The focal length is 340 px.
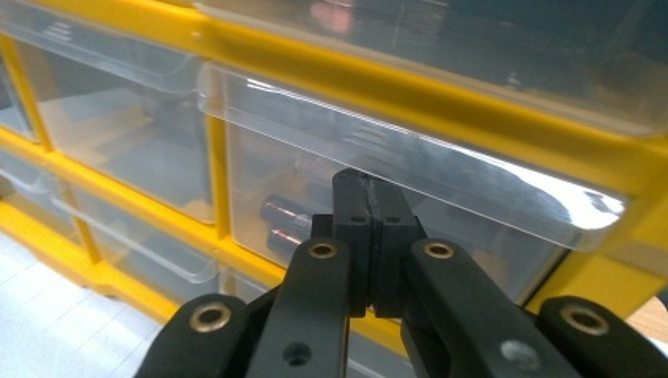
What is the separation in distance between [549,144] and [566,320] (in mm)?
38

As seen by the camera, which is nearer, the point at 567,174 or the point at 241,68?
the point at 567,174

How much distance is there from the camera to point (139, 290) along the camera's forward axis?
23.5 centimetres

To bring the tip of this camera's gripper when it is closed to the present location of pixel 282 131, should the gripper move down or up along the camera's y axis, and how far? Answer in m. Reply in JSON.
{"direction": "up", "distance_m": 0.025}

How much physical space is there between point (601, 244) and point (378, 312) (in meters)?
0.059

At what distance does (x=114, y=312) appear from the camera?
246 mm

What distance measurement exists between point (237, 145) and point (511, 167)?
9.0 centimetres

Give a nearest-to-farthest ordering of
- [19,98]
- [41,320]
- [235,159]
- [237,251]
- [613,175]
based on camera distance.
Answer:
1. [613,175]
2. [235,159]
3. [237,251]
4. [19,98]
5. [41,320]

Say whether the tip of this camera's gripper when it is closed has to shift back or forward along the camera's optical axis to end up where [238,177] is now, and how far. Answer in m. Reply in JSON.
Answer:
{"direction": "forward", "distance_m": 0.021}

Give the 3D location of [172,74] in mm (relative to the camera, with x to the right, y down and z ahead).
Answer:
(-53, -38, 113)

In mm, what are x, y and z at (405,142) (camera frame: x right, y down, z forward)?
(17, -11, 78)

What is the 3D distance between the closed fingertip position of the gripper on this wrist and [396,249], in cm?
3.3

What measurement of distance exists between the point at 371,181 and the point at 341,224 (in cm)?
2.6

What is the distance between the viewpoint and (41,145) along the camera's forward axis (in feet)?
0.616

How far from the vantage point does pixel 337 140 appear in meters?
0.104

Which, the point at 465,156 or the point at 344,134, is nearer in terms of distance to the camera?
the point at 465,156

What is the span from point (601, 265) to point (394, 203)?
5.6cm

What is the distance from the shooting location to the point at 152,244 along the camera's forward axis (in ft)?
0.576

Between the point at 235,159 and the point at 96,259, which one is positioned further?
the point at 96,259

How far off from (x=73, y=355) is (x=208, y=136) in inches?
7.88

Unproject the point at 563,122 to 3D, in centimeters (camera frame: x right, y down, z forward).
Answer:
(4.9, -1.4, 7.2)

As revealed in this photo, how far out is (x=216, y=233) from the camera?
153 millimetres

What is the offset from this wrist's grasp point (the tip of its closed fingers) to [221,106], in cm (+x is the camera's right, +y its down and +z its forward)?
(-4.6, -3.4, 0.0)

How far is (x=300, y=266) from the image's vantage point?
0.227 feet

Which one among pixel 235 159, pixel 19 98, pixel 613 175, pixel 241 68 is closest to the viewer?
pixel 613 175

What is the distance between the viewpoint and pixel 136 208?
167 mm

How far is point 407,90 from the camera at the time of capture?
0.273 ft
